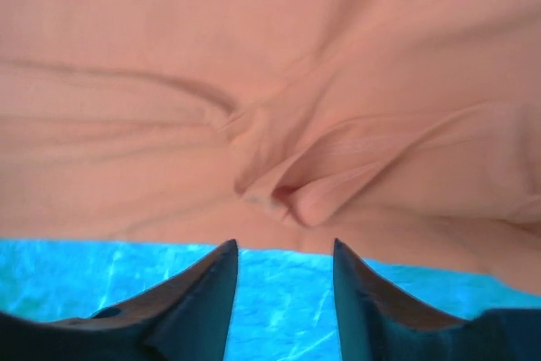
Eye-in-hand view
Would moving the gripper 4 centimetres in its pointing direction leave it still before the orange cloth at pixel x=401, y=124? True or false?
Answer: True.
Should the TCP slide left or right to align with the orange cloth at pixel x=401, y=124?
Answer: Right.
